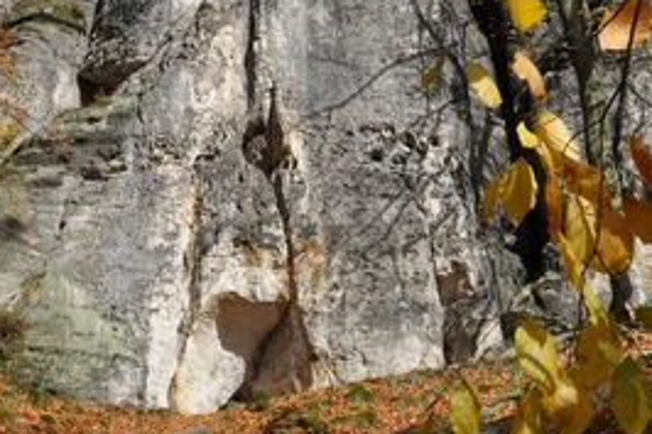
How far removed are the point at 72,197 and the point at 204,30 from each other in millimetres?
3280

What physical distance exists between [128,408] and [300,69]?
5.30 metres

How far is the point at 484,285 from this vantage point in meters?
11.6

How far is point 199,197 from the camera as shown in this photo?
12.0 m

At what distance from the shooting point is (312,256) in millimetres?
11527

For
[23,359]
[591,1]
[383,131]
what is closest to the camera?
[23,359]

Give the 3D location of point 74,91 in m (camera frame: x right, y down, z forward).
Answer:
(-4.93, -2.53, 17.02)

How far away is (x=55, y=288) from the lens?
1089cm

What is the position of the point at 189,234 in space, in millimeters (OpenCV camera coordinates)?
(-1815, 197, 11741)

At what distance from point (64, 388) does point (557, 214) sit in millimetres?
9913

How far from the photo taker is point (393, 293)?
443 inches

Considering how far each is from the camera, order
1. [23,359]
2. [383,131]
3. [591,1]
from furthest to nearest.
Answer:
[591,1]
[383,131]
[23,359]

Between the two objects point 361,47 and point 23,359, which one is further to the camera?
point 361,47

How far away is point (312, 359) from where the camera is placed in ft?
36.4

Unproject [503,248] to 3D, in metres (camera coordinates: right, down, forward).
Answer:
(2.83, 0.50, 13.04)

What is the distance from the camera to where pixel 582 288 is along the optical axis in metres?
0.97

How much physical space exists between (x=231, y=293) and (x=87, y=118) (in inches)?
132

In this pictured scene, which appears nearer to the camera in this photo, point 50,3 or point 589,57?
point 589,57

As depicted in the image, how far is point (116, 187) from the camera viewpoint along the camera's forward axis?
11.8 metres

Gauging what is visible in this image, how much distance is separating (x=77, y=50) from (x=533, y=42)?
9085mm

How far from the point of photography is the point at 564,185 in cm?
99

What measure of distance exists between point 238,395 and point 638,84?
811 centimetres

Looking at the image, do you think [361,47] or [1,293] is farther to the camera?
[361,47]
